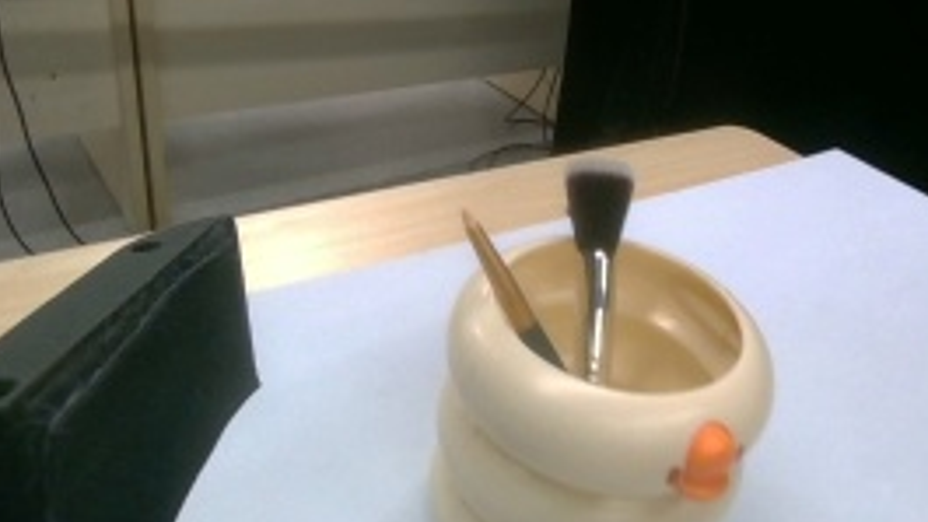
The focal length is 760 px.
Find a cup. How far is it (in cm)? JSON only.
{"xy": [586, 471], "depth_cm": 19.9}
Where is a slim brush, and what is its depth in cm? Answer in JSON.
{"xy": [600, 183], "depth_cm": 25.2}
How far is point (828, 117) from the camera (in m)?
1.363
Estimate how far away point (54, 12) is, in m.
1.194
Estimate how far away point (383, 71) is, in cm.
166.3
